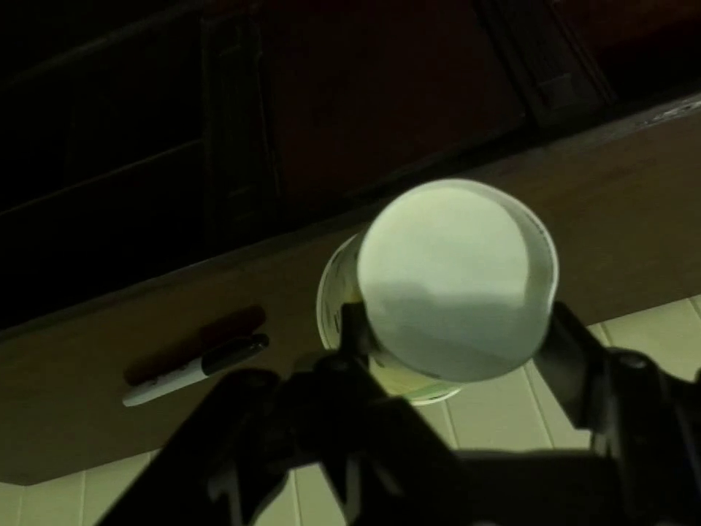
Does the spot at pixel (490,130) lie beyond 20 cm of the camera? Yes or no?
yes
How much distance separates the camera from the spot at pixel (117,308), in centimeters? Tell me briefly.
The spot at pixel (117,308) sits 32.0 cm from the camera.
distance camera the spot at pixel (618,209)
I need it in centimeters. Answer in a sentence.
From the viewpoint of this photo, the spot at pixel (618,209) is 33.2 cm away.
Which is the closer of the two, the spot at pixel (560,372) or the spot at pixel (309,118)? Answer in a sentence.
Of the spot at pixel (560,372) and the spot at pixel (309,118), the camera is closer to the spot at pixel (560,372).
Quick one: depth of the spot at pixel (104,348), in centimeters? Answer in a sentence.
Along the camera's viewing axis, the spot at pixel (104,348) is 35.7 cm out.
